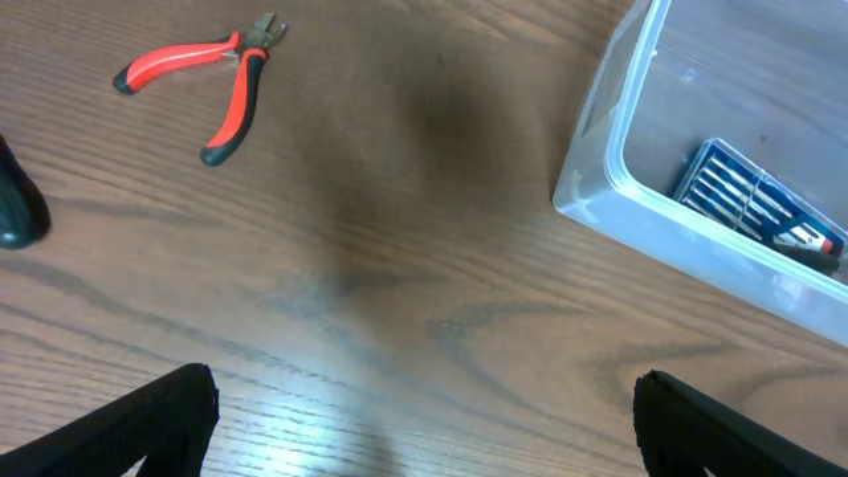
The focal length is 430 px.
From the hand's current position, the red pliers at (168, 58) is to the left.
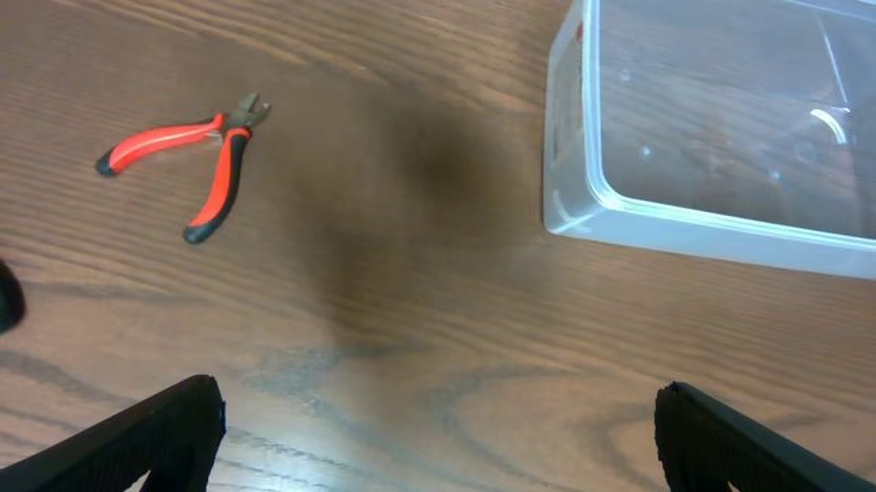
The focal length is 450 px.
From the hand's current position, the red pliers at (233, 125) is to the left.
